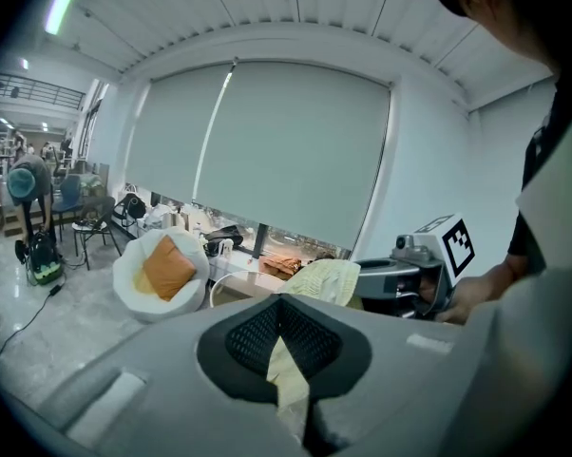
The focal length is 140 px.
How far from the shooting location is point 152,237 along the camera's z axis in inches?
41.71

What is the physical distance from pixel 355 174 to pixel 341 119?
1.777ft

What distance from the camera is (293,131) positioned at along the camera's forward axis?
3.800ft

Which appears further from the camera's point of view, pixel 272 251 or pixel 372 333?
pixel 272 251

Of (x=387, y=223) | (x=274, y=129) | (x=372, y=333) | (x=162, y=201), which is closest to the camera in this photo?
(x=372, y=333)

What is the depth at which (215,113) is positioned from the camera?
3.889 ft

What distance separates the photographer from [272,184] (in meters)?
1.277

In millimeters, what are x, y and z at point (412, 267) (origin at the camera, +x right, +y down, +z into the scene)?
(149, 47, 135)

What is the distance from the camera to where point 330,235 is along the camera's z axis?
51.43 inches

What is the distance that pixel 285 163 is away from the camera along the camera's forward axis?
1226 mm

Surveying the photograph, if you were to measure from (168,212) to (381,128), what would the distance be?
2332 mm

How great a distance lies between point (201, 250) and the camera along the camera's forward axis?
1157 mm

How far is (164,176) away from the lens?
54.98 inches

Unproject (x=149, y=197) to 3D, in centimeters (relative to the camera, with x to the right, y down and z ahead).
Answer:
(-192.9, -43.3, 153.3)

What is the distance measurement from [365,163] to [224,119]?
1464mm

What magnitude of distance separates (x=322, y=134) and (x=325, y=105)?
1.013ft

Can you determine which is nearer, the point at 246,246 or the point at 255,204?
the point at 255,204
